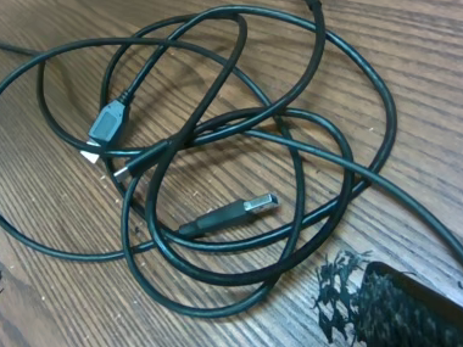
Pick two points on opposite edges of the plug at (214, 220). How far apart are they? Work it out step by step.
Real size ≈ 5.1 cm
Edges: (178, 232), (276, 200)
Size in pixels = sqrt((276 - 178)^2 + (232 - 200)^2) = 103 px
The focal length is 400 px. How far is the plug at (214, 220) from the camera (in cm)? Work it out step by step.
Distance = focal length * real size / size in pixels = 400 * 5.1 / 103 = 19.8 cm
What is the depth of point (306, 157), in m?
0.194
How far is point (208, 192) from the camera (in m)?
0.205
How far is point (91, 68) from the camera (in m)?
0.294
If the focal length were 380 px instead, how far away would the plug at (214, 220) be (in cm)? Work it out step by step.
Distance = focal length * real size / size in pixels = 380 * 5.1 / 103 = 18.8 cm
